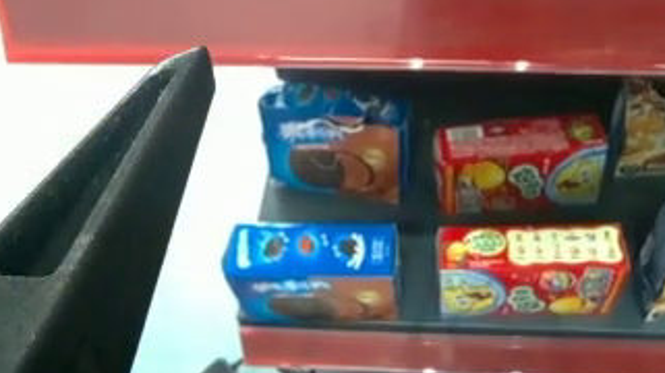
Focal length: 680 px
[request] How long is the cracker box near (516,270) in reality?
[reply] 14.5 centimeters
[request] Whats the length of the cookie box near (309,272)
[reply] 13.1 centimeters
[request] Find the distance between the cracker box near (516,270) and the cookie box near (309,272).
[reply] 15.9 centimeters
